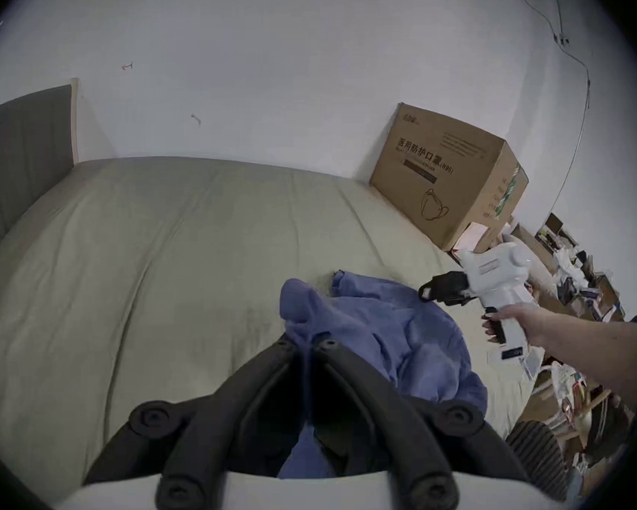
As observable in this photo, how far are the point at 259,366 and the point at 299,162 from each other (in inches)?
38.77

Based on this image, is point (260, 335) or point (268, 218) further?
point (268, 218)

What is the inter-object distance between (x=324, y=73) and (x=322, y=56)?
7.9 centimetres

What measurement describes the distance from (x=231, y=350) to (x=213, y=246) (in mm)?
216

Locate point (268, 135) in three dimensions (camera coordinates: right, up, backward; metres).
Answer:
(-0.209, 0.509, -0.795)

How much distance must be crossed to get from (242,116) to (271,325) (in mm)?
804

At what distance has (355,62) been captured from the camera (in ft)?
2.212

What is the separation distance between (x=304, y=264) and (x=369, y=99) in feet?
2.931

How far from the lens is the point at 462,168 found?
65.6 cm

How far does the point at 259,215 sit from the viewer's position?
0.524m

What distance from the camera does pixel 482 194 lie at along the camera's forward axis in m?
0.615

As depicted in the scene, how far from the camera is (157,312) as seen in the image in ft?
0.795

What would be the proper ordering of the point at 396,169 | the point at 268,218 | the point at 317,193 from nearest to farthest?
the point at 268,218 < the point at 317,193 < the point at 396,169

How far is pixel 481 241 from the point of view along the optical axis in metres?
0.845

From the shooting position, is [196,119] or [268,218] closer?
[268,218]

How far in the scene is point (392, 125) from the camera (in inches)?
37.67

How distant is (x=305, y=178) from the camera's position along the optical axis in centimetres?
85.1

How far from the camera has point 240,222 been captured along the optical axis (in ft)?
1.556

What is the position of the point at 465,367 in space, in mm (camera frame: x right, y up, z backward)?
(283, -217, -312)

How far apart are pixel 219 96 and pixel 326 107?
45.8 cm

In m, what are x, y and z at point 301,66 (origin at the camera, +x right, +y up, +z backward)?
(-0.054, 0.755, -0.633)

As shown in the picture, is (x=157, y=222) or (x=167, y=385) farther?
(x=157, y=222)

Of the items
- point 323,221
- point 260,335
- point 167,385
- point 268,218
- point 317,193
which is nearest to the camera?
point 167,385
